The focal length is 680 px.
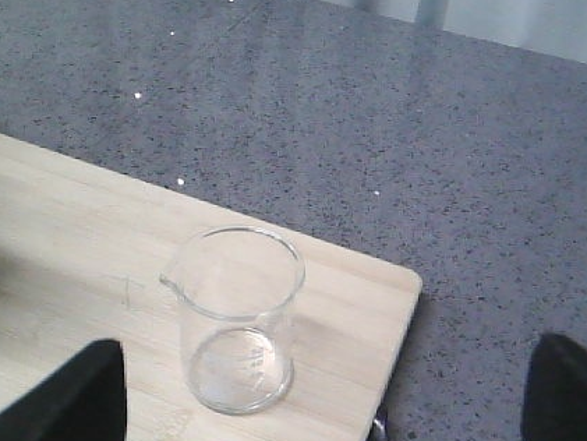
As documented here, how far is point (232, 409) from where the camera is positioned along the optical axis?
27.3 cm

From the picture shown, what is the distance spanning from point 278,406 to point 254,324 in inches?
2.24

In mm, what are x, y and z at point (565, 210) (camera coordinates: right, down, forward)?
(171, -7, 421)

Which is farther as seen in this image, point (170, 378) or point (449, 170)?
point (449, 170)

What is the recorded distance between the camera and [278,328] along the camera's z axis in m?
0.25

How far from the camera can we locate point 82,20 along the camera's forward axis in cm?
56.5

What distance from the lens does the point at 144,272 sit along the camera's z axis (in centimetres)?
33.3

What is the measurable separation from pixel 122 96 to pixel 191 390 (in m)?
0.27

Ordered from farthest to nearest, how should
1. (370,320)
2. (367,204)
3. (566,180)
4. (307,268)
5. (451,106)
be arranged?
(451,106), (566,180), (367,204), (307,268), (370,320)

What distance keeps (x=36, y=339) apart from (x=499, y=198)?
0.908 feet

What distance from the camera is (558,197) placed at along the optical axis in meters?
0.43

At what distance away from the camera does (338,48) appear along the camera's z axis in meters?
0.56

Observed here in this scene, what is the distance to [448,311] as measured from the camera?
34.9 centimetres

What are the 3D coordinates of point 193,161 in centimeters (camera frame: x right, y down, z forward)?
(-6.3, -3.7, 43.3)

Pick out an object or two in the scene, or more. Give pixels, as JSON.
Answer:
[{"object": "beaker", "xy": [236, 320]}]

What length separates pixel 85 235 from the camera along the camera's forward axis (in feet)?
1.15

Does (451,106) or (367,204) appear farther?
(451,106)

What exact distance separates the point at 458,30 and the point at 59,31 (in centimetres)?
34.4
